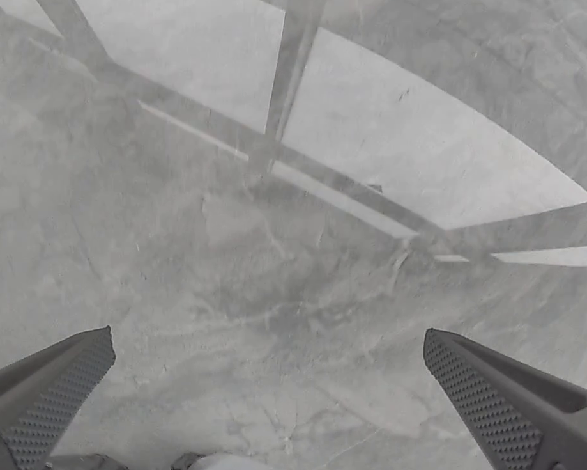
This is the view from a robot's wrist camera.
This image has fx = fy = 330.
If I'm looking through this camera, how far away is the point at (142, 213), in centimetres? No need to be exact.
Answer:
It's roughly 20cm from the lens.
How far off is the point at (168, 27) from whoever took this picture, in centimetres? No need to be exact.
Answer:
21cm.
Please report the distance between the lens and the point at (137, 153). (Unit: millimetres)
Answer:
Depth: 202mm.
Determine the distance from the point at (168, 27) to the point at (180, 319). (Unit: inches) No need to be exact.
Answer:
Best guess: 8in.
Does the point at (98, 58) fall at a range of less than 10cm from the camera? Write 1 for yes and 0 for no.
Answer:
0
